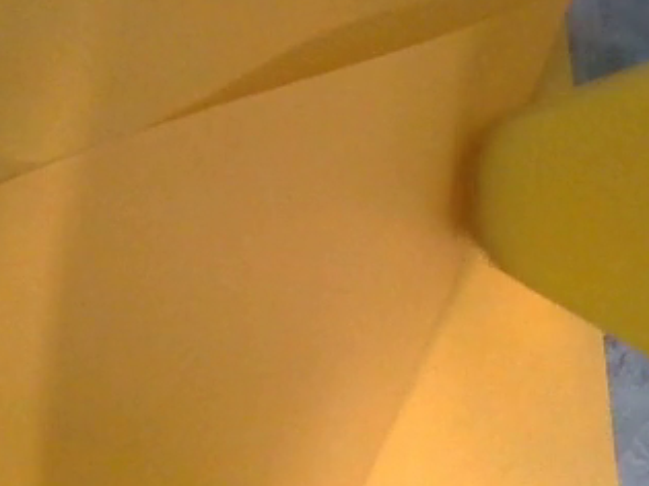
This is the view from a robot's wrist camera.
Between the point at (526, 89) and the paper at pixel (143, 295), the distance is 57 millimeters.
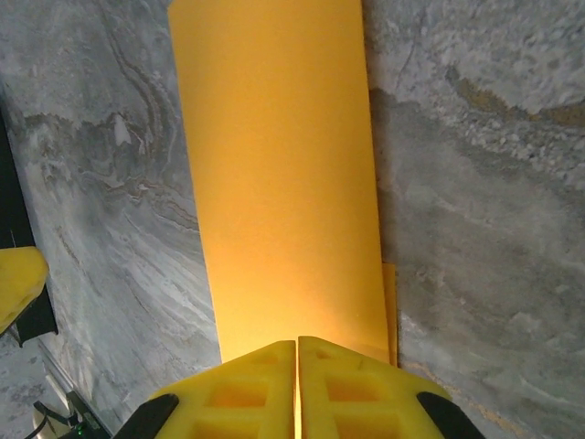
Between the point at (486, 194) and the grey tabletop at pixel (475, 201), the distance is 3 millimeters.
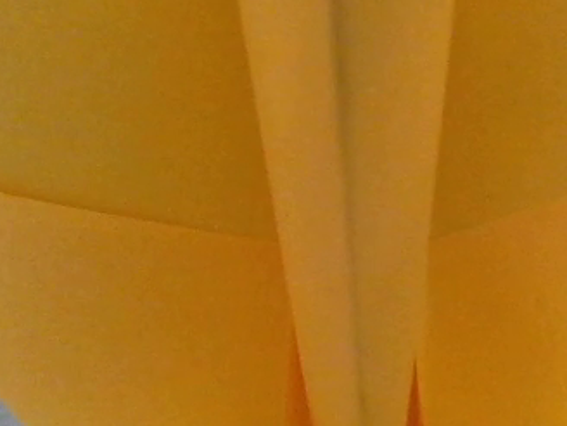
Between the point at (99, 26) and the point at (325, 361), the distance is 45 millimeters.
